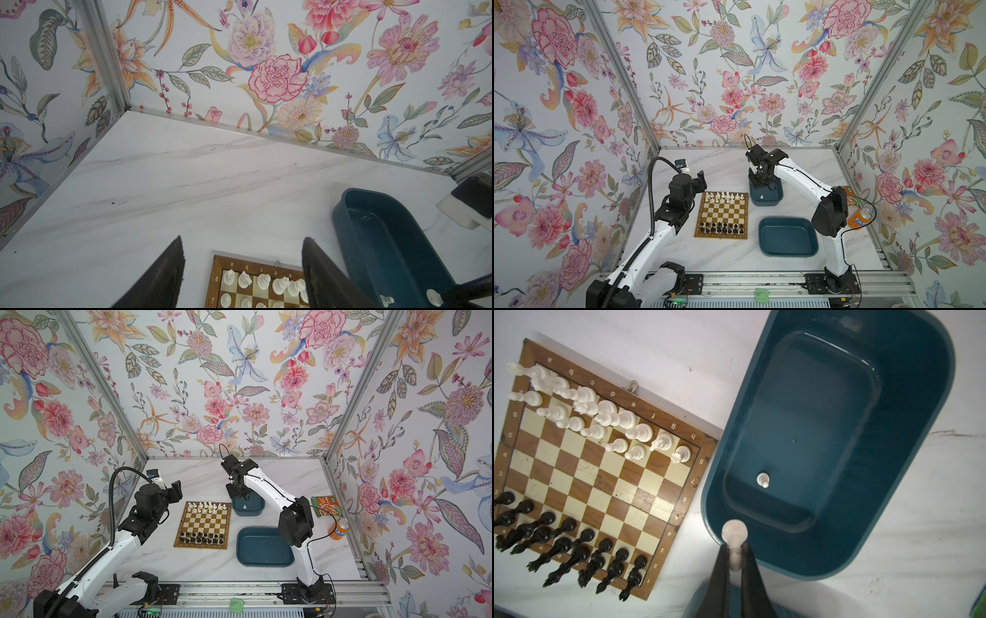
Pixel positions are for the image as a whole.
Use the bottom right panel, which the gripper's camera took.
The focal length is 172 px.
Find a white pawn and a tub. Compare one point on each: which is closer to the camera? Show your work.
White pawn: at (734, 533), depth ≈ 10.2 cm
Tub: at (909, 442), depth ≈ 15.6 cm
Depths: 10.2 < 15.6
Closer: white pawn
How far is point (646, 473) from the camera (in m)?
0.213
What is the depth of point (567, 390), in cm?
17.2
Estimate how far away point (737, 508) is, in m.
0.223
